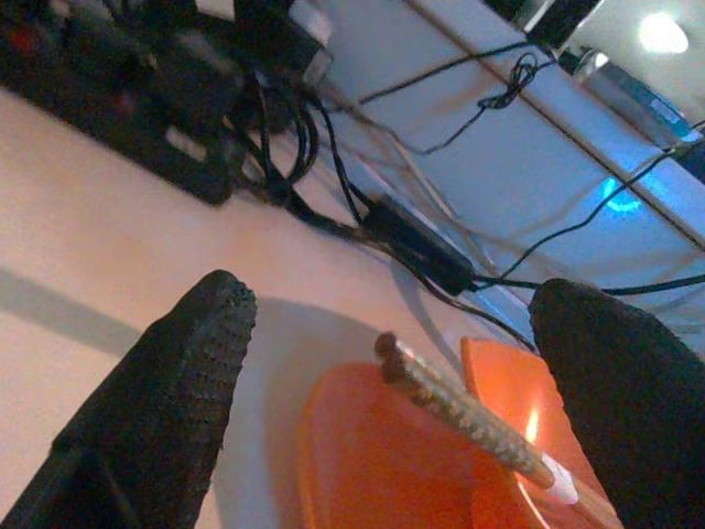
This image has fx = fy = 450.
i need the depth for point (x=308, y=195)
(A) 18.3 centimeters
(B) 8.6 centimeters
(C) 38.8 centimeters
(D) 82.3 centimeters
C
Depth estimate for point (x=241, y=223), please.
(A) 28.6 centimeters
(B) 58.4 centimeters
A
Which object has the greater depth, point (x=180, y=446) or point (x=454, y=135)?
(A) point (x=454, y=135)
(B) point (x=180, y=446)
A
